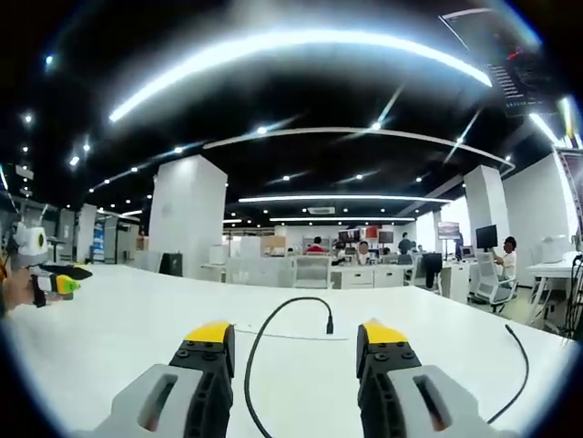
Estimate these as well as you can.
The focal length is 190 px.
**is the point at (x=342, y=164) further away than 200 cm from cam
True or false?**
true

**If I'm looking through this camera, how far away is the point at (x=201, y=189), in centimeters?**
Around 289.6 cm.

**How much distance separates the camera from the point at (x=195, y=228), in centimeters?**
It's roughly 276.2 cm from the lens.

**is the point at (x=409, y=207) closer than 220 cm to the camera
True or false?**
false

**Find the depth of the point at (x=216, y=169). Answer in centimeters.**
Around 328.0 cm.

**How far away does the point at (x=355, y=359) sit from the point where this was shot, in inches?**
The depth is 11.0 in.

